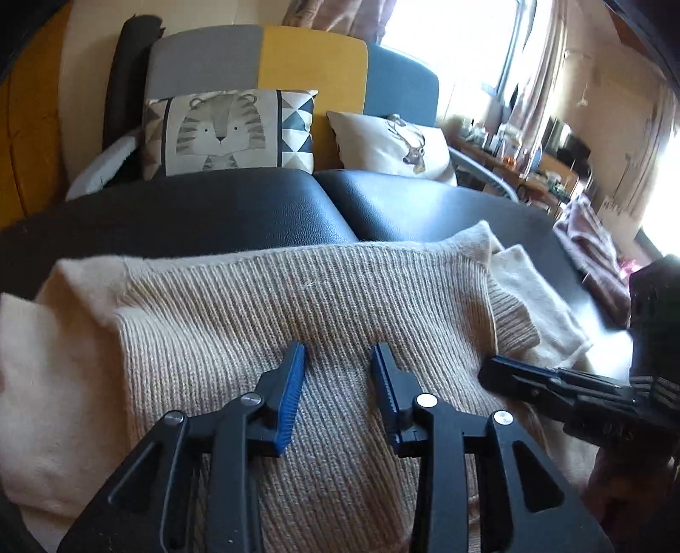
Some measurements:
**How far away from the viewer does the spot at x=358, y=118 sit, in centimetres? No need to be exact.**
70 cm

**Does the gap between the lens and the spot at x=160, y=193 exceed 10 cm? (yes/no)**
yes

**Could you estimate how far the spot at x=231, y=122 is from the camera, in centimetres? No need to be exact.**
56 cm

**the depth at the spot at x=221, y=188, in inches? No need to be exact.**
11 in

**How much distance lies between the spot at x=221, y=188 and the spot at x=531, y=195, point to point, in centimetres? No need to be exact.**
159 cm

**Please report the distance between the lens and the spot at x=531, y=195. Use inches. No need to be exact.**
45 in

